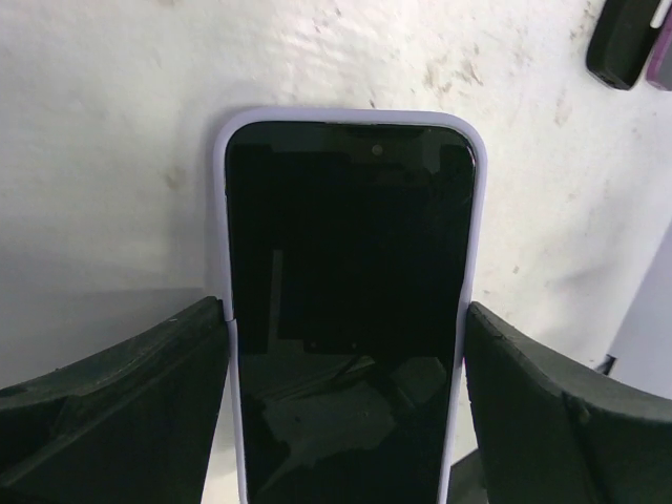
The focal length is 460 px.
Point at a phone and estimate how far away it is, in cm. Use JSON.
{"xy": [348, 186], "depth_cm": 12.2}
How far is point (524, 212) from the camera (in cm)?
29.7
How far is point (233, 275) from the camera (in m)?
0.128
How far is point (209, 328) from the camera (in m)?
0.124
